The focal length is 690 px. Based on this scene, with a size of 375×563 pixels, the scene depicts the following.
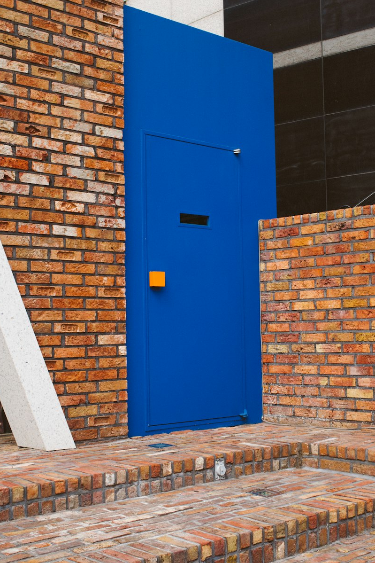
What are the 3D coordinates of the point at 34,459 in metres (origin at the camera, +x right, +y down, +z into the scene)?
(-0.92, 1.07, 4.12)

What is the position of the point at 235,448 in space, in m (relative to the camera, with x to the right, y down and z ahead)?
(0.31, 1.07, 4.40)

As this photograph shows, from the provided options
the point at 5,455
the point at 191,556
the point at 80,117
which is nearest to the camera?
the point at 191,556

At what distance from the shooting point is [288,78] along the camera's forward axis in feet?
37.8

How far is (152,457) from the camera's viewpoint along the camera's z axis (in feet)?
13.5

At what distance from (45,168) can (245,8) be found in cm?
848

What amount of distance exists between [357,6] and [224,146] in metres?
5.86

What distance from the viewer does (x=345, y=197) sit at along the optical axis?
423 inches

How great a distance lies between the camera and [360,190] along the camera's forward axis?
10578mm

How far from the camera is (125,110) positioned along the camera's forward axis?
5526 mm

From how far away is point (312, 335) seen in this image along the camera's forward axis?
5935mm

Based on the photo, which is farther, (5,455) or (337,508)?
(5,455)

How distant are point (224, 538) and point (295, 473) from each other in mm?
1577

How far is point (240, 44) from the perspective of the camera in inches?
260

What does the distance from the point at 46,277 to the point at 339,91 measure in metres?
7.61

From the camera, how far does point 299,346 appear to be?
238 inches

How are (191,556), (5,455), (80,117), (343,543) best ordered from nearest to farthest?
1. (191,556)
2. (343,543)
3. (5,455)
4. (80,117)

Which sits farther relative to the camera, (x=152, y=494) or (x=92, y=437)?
(x=92, y=437)

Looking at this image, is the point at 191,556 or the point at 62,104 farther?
the point at 62,104

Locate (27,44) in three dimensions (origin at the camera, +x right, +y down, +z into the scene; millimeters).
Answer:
(-1112, -1644, 4809)

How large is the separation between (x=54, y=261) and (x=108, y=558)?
8.38 feet

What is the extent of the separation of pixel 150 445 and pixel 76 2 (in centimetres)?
326

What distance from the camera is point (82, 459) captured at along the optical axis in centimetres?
414
